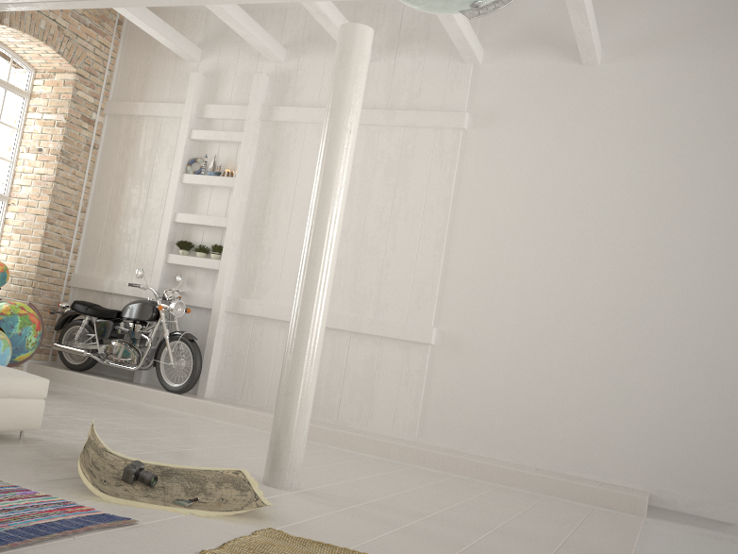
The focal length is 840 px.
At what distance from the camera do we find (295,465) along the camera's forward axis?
17.7ft

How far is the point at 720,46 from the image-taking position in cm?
816

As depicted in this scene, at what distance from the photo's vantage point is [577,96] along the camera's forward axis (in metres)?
8.52

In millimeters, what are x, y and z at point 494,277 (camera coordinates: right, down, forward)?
(1220, -4, 8530)

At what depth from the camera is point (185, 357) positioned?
907 centimetres

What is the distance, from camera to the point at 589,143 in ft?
27.6

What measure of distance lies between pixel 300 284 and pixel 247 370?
13.0ft

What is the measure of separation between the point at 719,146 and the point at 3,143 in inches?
305

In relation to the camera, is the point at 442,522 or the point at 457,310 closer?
the point at 442,522

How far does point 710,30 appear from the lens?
26.9ft

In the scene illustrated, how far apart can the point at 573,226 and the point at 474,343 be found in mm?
1473

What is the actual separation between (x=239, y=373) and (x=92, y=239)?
8.80 feet

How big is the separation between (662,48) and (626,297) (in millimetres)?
2408

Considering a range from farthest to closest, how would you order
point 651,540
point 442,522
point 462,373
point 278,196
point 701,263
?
1. point 278,196
2. point 462,373
3. point 701,263
4. point 651,540
5. point 442,522

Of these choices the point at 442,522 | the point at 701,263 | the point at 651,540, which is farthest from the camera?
the point at 701,263

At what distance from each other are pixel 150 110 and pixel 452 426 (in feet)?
17.1

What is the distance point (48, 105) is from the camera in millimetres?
9825

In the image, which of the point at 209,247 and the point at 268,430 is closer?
the point at 268,430

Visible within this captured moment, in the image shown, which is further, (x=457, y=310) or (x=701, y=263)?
(x=457, y=310)

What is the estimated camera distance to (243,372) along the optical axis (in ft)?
30.3

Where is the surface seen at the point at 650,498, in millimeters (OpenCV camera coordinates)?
(2433, 1931, 7760)

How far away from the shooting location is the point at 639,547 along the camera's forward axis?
5.92m

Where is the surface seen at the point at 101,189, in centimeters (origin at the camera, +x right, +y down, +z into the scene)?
(-336, -110, 1025)
